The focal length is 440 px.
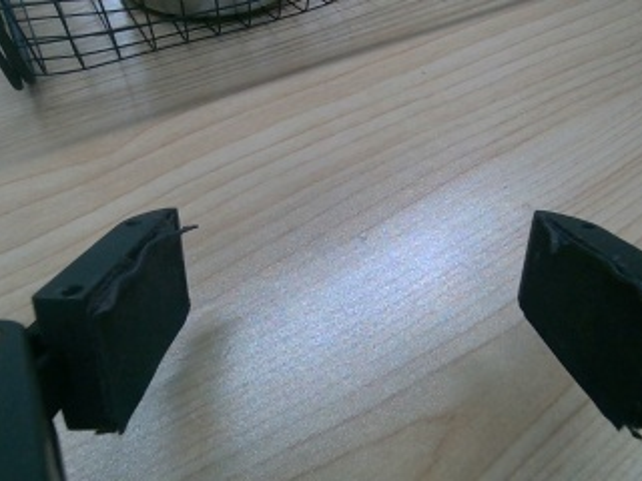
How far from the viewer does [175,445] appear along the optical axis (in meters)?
0.10

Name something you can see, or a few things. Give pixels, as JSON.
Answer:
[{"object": "wire basket", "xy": [103, 35]}]

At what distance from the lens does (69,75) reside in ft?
0.55

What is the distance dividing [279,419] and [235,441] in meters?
0.01

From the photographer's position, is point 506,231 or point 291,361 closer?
point 291,361

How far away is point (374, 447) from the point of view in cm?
10.2

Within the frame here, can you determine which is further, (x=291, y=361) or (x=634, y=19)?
(x=634, y=19)

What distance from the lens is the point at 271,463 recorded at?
10.0 centimetres

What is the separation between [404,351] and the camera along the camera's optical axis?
4.51 inches

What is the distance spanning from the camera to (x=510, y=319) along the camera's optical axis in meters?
0.12

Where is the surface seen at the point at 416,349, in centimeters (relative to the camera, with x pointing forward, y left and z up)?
(11.5, -2.5, -2.9)

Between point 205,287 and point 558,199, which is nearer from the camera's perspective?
point 205,287

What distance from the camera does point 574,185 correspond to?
0.15 m

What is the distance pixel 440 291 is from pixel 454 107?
0.08m

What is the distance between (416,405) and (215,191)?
0.286 feet

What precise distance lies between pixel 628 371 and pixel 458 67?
145 mm

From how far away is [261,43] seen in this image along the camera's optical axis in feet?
0.60

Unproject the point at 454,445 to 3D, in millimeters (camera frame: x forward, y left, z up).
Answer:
(102, -32, -49)
